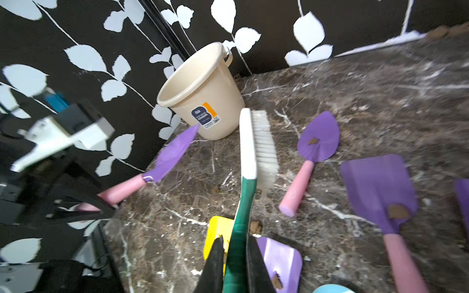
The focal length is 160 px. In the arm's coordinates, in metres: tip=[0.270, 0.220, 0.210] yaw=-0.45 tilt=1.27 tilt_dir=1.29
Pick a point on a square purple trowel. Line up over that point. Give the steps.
Square purple trowel: pixel (282, 257)
Where the gripper would land: (233, 244)
Gap right in the picture ≈ -0.021 m, after correcting for the viewing angle (in raw pixels, the point is right of the landing spot)
Gap up in the picture ≈ 0.032 m, after correcting for the viewing angle (in raw pixels, the point is below the landing spot)
Picture right, in the arm's axes = (cos(yaw), sin(yaw)) = (cos(-0.45), sin(-0.45)) = (0.900, -0.435)
Picture up, in the arm's axes = (-sin(yaw), cos(yaw)) = (0.435, 0.900)
Move = gap right × picture right + gap up × picture up = -0.021 × (0.900, -0.435) + 0.032 × (0.435, 0.900) = (-0.005, 0.038) m
Goal = tip + move = (0.270, 0.220) + (-0.005, 0.038) = (0.265, 0.258) m
Distance to move = √((-0.005)² + 0.038²) = 0.038 m
Lined up already (within 0.02 m)? 0.038 ≥ 0.02, so no
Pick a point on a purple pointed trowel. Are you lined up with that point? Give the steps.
Purple pointed trowel: pixel (318, 142)
Where the gripper would land: (233, 244)
Gap right in the picture ≈ 0.086 m
Gap up in the picture ≈ 0.205 m
Picture right, in the arm's axes = (cos(yaw), sin(yaw)) = (cos(-0.45), sin(-0.45)) = (0.900, -0.435)
Picture up, in the arm's axes = (-sin(yaw), cos(yaw)) = (0.435, 0.900)
Move = gap right × picture right + gap up × picture up = 0.086 × (0.900, -0.435) + 0.205 × (0.435, 0.900) = (0.167, 0.147) m
Goal = tip + move = (0.270, 0.220) + (0.167, 0.147) = (0.437, 0.367) m
Distance to move = √(0.167² + 0.147²) = 0.222 m
Lined up (within 0.02 m)? 0.222 ≥ 0.02, so no
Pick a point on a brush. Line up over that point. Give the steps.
Brush: pixel (259, 164)
Where the gripper would land: (233, 244)
Gap right in the picture ≈ 0.022 m
Gap up in the picture ≈ 0.049 m
Picture right, in the arm's axes = (cos(yaw), sin(yaw)) = (cos(-0.45), sin(-0.45)) = (0.900, -0.435)
Picture up, in the arm's axes = (-sin(yaw), cos(yaw)) = (0.435, 0.900)
Move = gap right × picture right + gap up × picture up = 0.022 × (0.900, -0.435) + 0.049 × (0.435, 0.900) = (0.041, 0.035) m
Goal = tip + move = (0.270, 0.220) + (0.041, 0.035) = (0.311, 0.255) m
Distance to move = √(0.041² + 0.035²) = 0.054 m
Lined up already (within 0.02 m)? 0.054 ≥ 0.02, so no
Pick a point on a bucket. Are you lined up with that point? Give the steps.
Bucket: pixel (201, 93)
Where the gripper would land: (233, 244)
Gap right in the picture ≈ -0.105 m
Gap up in the picture ≈ 0.319 m
Picture right, in the arm's axes = (cos(yaw), sin(yaw)) = (cos(-0.45), sin(-0.45)) = (0.900, -0.435)
Picture up, in the arm's axes = (-sin(yaw), cos(yaw)) = (0.435, 0.900)
Move = gap right × picture right + gap up × picture up = -0.105 × (0.900, -0.435) + 0.319 × (0.435, 0.900) = (0.044, 0.333) m
Goal = tip + move = (0.270, 0.220) + (0.044, 0.333) = (0.314, 0.553) m
Distance to move = √(0.044² + 0.333²) = 0.336 m
Lined up (within 0.02 m)? 0.336 ≥ 0.02, so no
